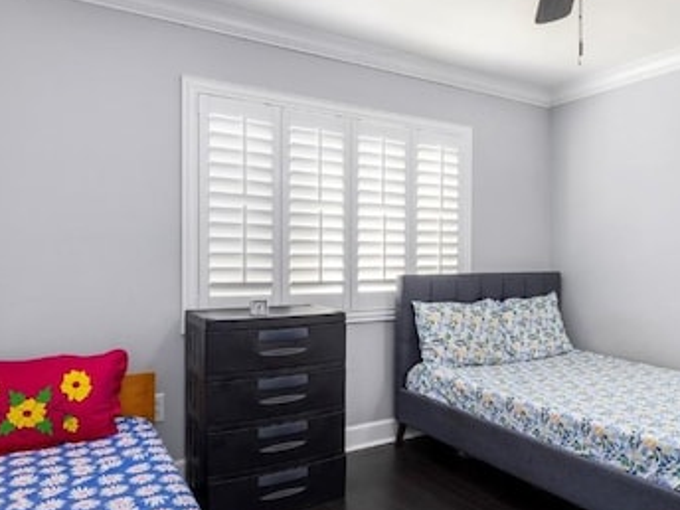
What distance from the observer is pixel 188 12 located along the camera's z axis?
294 centimetres

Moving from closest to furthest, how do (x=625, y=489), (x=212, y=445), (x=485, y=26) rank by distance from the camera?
(x=625, y=489) < (x=212, y=445) < (x=485, y=26)

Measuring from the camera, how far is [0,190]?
2.61 metres

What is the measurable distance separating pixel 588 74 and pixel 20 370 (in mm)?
3737

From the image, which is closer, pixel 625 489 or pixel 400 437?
pixel 625 489

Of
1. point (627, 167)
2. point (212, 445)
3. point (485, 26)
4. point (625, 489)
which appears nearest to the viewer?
point (625, 489)

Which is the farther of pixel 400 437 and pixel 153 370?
pixel 400 437

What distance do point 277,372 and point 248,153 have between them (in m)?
1.20

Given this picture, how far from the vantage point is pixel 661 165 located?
133 inches

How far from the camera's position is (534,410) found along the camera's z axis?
251 cm

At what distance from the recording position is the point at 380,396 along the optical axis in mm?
3529

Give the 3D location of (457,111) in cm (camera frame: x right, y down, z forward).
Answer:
(83, -99, 381)

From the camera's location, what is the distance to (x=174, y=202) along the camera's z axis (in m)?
2.93

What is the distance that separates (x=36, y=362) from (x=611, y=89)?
3730mm

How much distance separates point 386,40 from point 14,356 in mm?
2500

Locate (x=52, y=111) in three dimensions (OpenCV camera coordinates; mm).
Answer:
(-1271, -643, 2708)

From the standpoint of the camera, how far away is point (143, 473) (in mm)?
1960

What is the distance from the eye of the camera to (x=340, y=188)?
336 cm

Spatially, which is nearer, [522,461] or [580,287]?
[522,461]

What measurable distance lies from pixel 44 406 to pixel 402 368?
6.37ft

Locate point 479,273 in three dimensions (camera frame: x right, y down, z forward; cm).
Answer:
(99, 13, 381)

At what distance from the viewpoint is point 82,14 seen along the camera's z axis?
2.77 m

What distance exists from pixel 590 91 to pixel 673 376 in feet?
6.84
